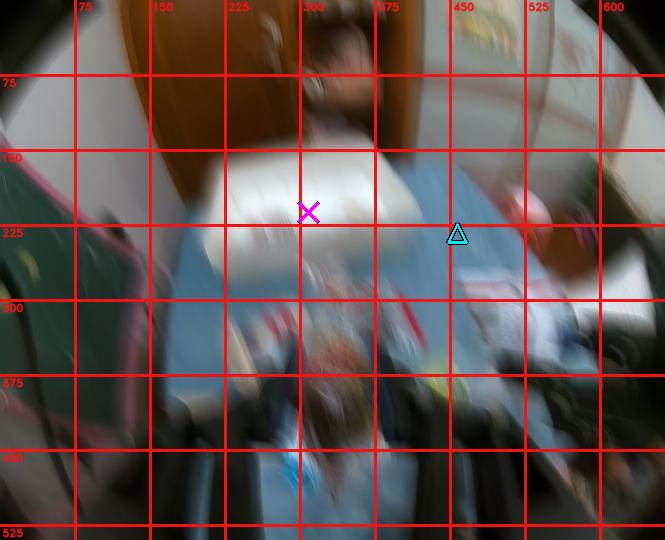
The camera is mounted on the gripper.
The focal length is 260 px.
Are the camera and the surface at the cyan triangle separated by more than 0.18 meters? Yes.
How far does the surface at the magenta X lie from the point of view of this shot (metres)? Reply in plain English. That's 0.469 meters.
